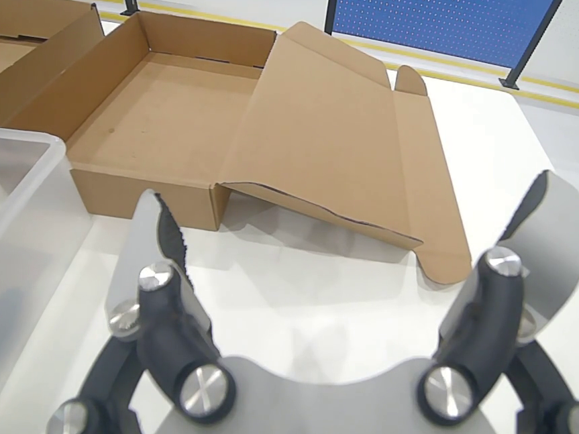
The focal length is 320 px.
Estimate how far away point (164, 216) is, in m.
0.109
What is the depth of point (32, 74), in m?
0.371
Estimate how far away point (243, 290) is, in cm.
28.1
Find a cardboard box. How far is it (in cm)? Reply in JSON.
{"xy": [174, 106], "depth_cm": 42.7}
